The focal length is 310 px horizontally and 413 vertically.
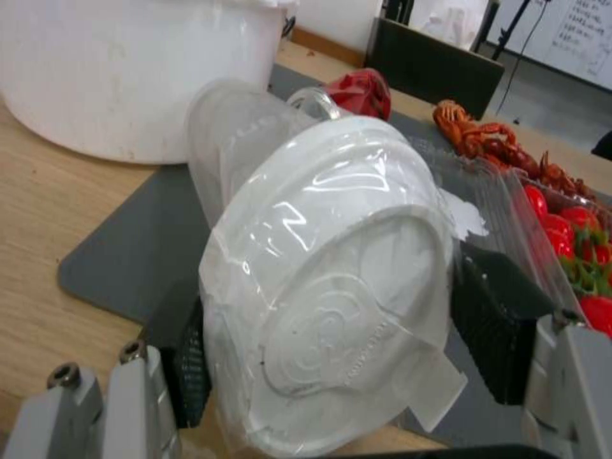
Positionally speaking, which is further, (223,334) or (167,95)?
(167,95)

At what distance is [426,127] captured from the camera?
44.3cm

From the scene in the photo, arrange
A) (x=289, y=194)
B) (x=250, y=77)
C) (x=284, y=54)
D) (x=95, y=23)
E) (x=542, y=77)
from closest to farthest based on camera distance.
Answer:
(x=289, y=194)
(x=95, y=23)
(x=250, y=77)
(x=284, y=54)
(x=542, y=77)

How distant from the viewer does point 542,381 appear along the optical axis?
8.1cm

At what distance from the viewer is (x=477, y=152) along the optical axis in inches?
14.91

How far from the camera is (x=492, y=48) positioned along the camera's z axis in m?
2.186

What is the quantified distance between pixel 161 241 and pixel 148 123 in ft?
0.200

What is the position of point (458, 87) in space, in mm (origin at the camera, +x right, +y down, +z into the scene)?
(275, -193, 550)

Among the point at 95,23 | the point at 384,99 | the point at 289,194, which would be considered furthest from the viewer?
the point at 384,99

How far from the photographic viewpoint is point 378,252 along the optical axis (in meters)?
0.097

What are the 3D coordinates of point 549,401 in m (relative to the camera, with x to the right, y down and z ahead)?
(0.063, 0.033, 0.079)

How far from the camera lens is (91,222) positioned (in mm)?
168

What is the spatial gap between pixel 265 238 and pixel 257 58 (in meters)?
0.145

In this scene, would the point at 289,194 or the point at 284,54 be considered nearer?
the point at 289,194

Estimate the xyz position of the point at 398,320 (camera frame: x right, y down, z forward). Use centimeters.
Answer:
(3.2, 2.3, 10.7)

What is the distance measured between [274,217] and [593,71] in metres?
2.995

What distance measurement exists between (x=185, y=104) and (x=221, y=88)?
0.024 m

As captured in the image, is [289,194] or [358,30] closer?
[289,194]

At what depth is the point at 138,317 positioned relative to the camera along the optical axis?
0.449 feet

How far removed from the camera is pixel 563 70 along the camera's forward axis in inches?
85.14

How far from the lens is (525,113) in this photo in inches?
96.33

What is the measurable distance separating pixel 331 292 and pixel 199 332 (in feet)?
0.147

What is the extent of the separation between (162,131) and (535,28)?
106.48 inches
